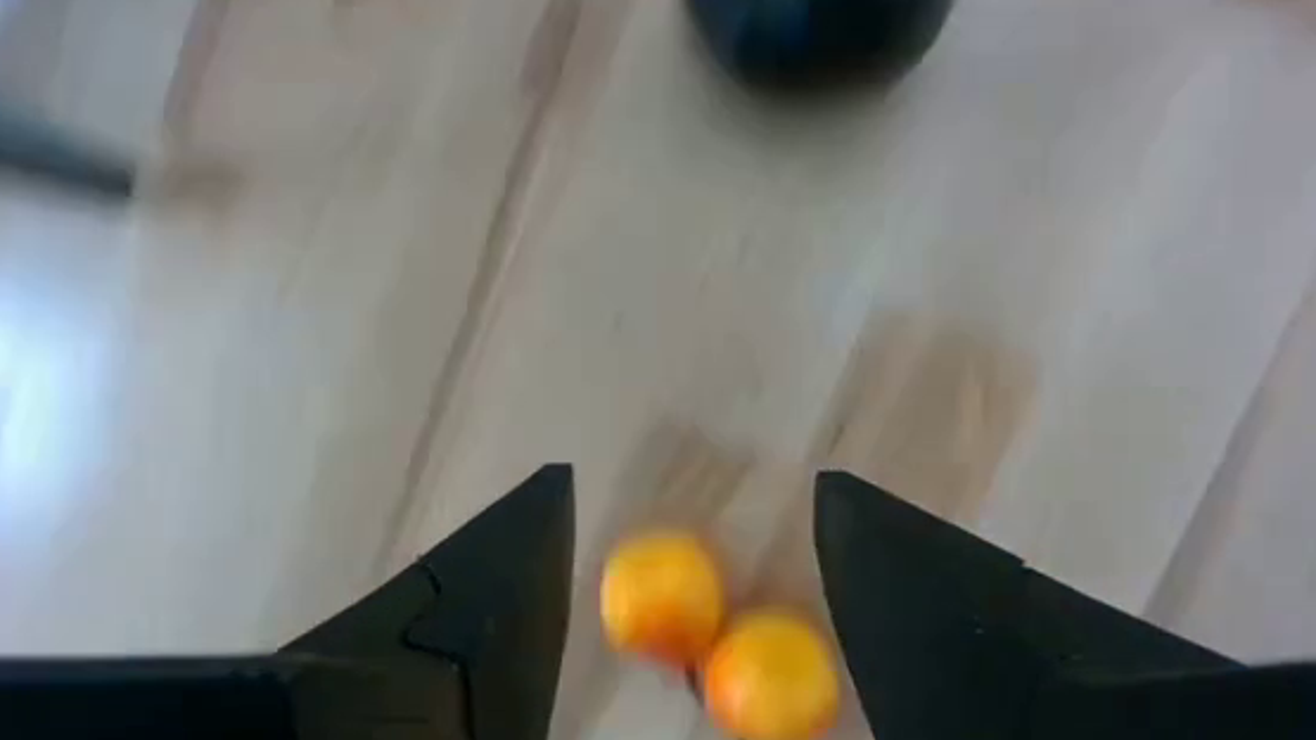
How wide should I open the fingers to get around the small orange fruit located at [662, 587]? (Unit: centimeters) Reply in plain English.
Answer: The real width of the small orange fruit located at [662, 587] is roughly 3.0 cm.
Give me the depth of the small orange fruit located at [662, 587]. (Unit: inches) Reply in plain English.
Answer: From the viewpoint of this photo, the small orange fruit located at [662, 587] is 7.1 in away.
